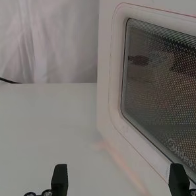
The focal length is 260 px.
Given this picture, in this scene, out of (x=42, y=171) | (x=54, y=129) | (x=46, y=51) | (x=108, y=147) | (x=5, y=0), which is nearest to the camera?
(x=42, y=171)

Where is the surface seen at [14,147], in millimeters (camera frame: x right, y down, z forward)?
(-123, 73, 393)

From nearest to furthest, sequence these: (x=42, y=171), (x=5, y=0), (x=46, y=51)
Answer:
(x=42, y=171) → (x=5, y=0) → (x=46, y=51)

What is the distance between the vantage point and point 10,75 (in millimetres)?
685

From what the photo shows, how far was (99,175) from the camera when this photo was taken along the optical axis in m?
0.338

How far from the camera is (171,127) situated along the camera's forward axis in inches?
9.93

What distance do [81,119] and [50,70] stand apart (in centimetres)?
26.3

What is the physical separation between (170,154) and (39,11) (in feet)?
1.643

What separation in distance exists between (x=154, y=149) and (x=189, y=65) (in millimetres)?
104

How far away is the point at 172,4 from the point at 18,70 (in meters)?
0.542

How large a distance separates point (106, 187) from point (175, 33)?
19.7cm

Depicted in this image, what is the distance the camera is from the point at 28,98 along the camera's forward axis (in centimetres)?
55.3

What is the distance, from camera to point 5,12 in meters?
0.620

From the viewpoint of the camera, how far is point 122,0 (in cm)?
28.3

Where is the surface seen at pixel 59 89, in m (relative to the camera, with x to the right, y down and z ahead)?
(-0.088, -0.020, 0.598)

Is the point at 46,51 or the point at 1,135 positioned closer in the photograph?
the point at 1,135

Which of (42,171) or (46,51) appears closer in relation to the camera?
(42,171)

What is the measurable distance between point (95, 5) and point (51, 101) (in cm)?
26.7

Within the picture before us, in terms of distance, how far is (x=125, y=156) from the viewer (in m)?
0.344

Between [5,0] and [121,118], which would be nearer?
[121,118]

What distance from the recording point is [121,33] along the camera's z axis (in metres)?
0.304

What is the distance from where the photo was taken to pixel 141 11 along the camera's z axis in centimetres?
25.5

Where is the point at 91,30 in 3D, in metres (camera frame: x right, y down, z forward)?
(-0.015, -0.171, 0.657)
